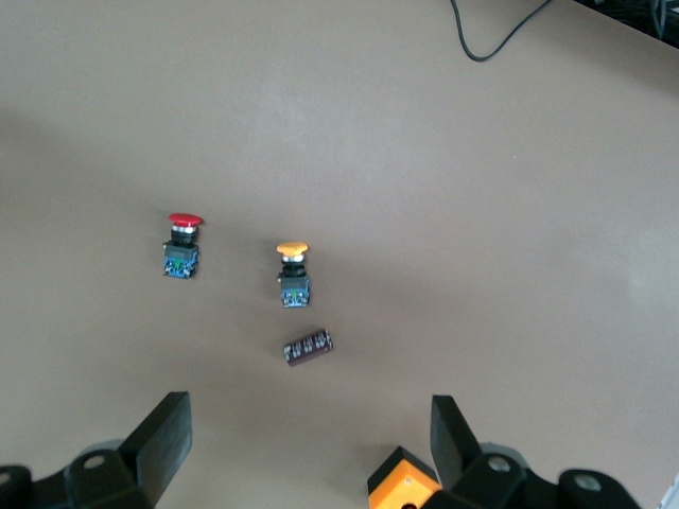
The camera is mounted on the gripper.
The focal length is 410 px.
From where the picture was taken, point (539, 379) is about 580 millimetres away.
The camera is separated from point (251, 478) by 598 millimetres.
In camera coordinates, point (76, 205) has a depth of 524 millimetres.
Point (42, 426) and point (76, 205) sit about 323 millimetres from each other.
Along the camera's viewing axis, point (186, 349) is 562 millimetres out.
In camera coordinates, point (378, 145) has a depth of 520 millimetres.
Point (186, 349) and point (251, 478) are 218 millimetres apart.
